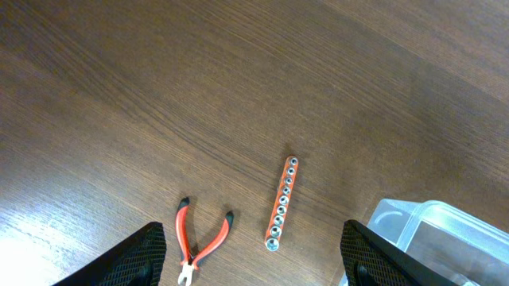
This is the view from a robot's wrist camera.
To find the container at (449, 241) in a copy of this photo flipped top-to-bottom, should you look on the left or right? Answer in JSON.
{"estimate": "right"}

Coming at the pliers at (192, 261) from the side nearest the gripper: is that from the left or right in the image? Answer in JSON.
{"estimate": "right"}

